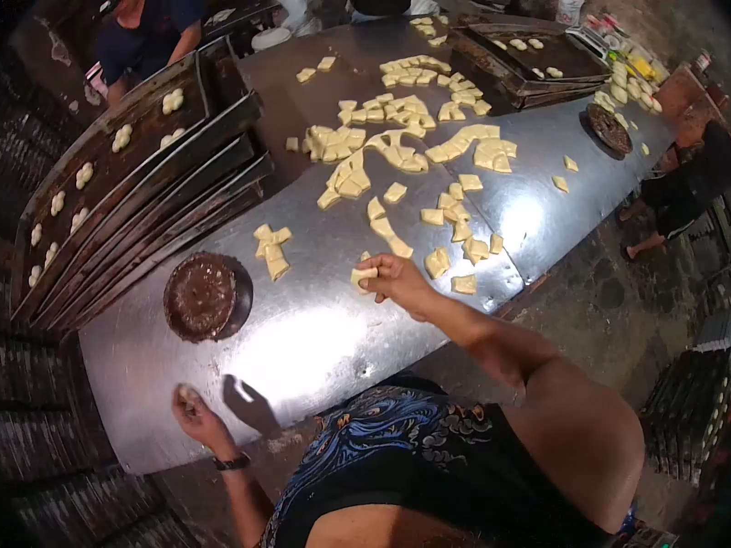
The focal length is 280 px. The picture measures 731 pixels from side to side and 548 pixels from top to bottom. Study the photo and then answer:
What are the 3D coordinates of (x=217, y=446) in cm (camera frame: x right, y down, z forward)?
(-22.8, 26.5, 32.8)

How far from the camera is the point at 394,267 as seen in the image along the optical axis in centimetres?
42.0

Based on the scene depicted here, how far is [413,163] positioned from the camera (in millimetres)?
614

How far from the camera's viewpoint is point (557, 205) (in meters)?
0.593

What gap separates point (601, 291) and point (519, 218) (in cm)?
129.9

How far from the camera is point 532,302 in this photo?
1268 mm

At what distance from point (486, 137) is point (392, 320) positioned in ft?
1.749

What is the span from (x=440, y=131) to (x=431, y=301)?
0.494 metres

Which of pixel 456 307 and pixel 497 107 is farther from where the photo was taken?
pixel 497 107

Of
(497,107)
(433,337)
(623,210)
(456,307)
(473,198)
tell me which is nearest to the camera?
(456,307)

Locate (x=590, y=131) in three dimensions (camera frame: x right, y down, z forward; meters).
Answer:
(0.792, -0.503, 0.655)

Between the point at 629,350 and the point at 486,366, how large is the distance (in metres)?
1.812

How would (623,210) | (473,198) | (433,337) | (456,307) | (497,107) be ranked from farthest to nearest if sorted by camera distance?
(623,210), (497,107), (473,198), (433,337), (456,307)

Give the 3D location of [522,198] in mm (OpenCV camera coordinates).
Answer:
(385, -184, 594)

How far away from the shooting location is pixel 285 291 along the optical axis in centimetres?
54.5

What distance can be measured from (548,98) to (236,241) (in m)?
1.023

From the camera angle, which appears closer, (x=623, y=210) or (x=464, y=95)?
(x=464, y=95)

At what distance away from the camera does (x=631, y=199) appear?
127.9 cm

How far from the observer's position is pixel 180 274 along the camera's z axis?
1.636ft

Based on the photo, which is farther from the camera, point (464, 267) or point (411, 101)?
point (411, 101)

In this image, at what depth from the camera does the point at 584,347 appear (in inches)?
48.95

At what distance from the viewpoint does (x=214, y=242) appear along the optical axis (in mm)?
580

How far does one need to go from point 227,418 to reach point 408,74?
3.335 ft
